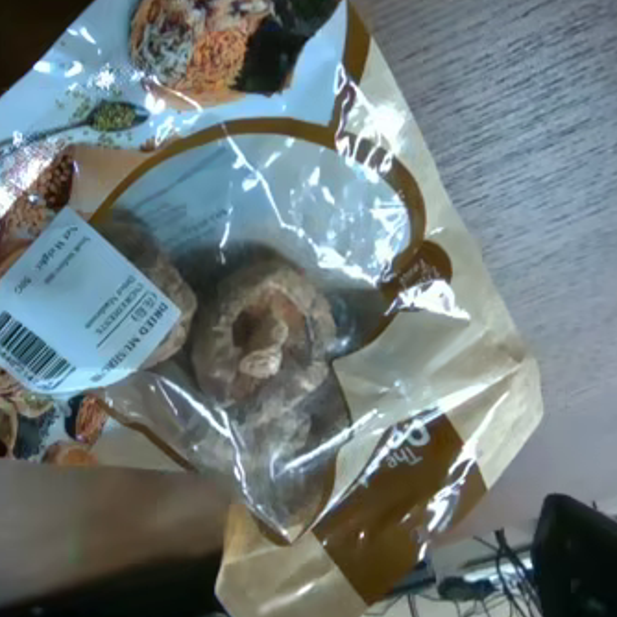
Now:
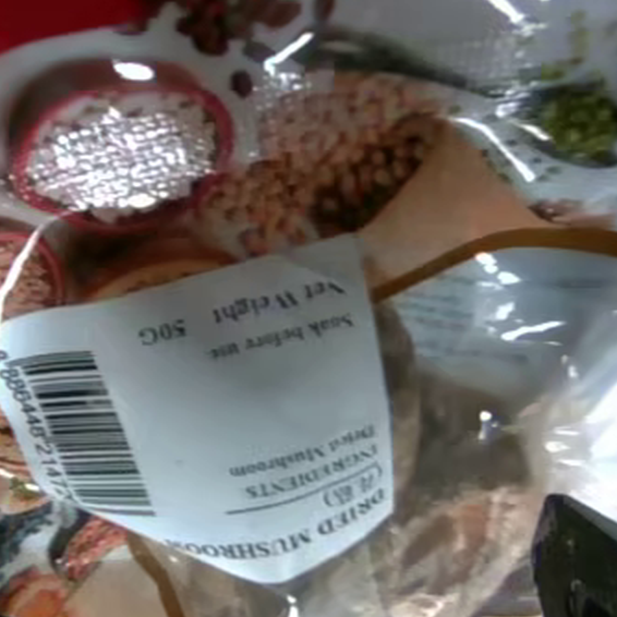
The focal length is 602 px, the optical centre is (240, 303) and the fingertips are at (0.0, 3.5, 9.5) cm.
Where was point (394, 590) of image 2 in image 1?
[234, 358]
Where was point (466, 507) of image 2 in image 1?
[253, 300]
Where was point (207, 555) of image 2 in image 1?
[106, 373]
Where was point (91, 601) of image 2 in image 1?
[103, 448]
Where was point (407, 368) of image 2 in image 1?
[144, 245]
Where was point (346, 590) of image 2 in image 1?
[206, 369]
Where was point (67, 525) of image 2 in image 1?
[68, 415]
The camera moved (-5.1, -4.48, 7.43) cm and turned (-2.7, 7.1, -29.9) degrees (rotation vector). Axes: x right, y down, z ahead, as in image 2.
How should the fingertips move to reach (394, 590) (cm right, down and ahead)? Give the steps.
In image 1: (234, 358)
Lens distortion: small
Corrected for the turn = (234, 358) rotated by (2.7, -7.1, 29.9) degrees = (143, 302)
Disparity in y = 302 - 590 = -288 px
Pixels from centre = 302 - 303 = -1 px
Depth = (focal length * move down - pixels from centre * move ahead) / disparity = (602 * (-4.48) - (-1) * 7.43) / (-288) = (-2696.96 - (-7.43)) / (-288) = -2689.53 / (-288) = 9.3 cm
Right of the camera = (x - centre x) * depth / focal length = (394 - 240) * 9.3 / 602 = 2.4 cm
Down from the camera = (y - centre y) * depth / focal length = (590 - 303) * 9.3 / 602 = 4.4 cm
From the fingertips = (right, down, depth) - fingertips = (2.4, 4.4, 9.3) - (0.0, 3.5, 9.5) = (2.4, 0.9, -0.2) cm
Between the fingers? maybe
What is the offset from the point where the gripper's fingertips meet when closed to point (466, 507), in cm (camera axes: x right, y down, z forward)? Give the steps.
In image 1: (253, 300)
Lens distortion: small
Corrected for the turn = (253, 300) rotated by (2.7, -7.1, 29.9) degrees = (189, 261)
Disparity in x = 189 - 466 = -277 px
Pixels from centre = 189 - 240 = -51 px
Depth = (focal length * move right - pixels from centre * move ahead) / disparity = (602 * (-5.1) - (-51) * 7.43) / (-277) = (-3070.2 - (-378.93)) / (-277) = -2691.27 / (-277) = 9.7 cm
Right of the camera = (x - centre x) * depth / focal length = (466 - 240) * 9.7 / 602 = 3.6 cm
Down from the camera = (y - centre y) * depth / focal length = (507 - 303) * 9.7 / 602 = 3.3 cm
From the fingertips = (right, down, depth) - fingertips = (3.6, 3.3, 9.7) - (0.0, 3.5, 9.5) = (3.6, -0.2, 0.2) cm
Between the fingers? maybe
